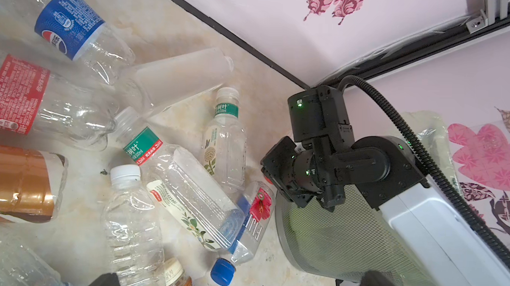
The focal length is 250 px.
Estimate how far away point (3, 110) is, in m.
0.208
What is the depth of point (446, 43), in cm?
60.4
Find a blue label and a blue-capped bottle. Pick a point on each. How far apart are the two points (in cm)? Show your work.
Blue label: pixel (68, 21), depth: about 25.4 cm
Blue-capped bottle: pixel (46, 2), depth: about 24.5 cm
Gap in the image plane: about 2.1 cm
Depth gap = 25.4 - 24.5 = 0.9 cm
Total distance = sqrt(gap in the image plane^2 + depth gap^2) = sqrt(2.1^2 + 0.9^2) = 2.3 cm
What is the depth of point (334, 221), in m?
0.436
